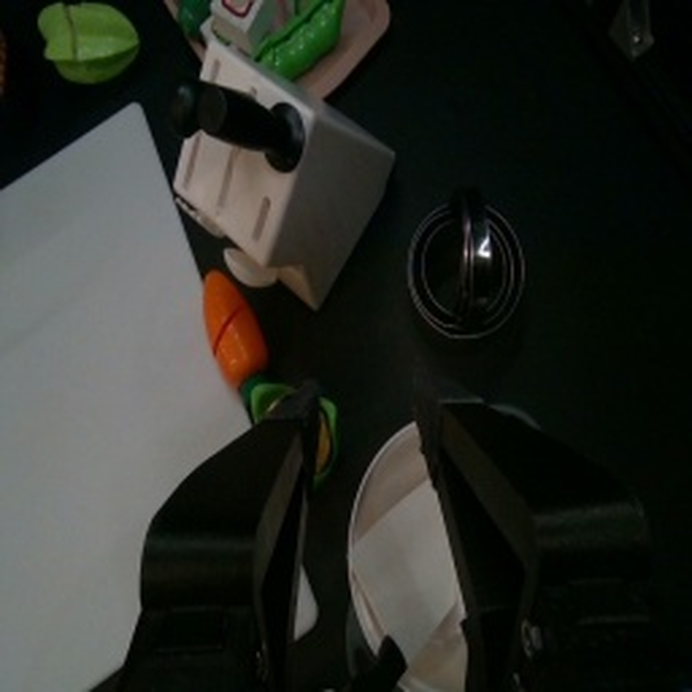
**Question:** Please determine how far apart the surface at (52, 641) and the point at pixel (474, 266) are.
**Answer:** 33.7 cm.

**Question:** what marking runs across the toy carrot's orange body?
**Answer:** a dark cut line

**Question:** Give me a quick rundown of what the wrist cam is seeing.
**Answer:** A dark tabletop with toy kitchen items, seen past two black gripper fingers. There's a big white board on the left, a pale knife block with a black-handled item in it, a toy carrot and other toy produce. A shiny round metal item sits to the right, and a white round container is partly hidden behind the gripper.

